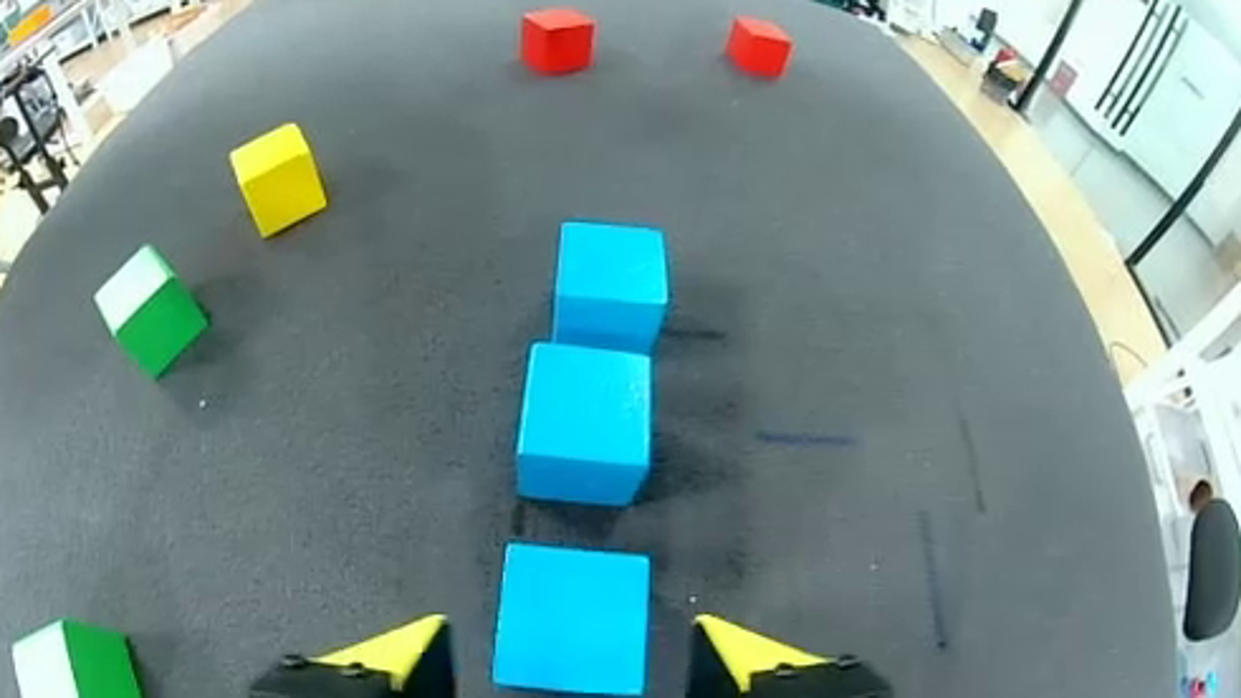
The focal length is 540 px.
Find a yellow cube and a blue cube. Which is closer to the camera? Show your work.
Yellow cube: pixel (279, 178), depth ≈ 16.0 cm
Blue cube: pixel (569, 628), depth ≈ 10.1 cm
Depths: 10.1 < 16.0
Answer: blue cube
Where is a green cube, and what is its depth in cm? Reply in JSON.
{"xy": [150, 309], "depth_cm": 12.8}
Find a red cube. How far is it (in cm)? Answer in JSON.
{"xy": [559, 34], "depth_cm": 22.3}
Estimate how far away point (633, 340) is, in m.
0.15
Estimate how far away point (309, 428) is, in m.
0.14
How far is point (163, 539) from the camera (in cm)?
12.3
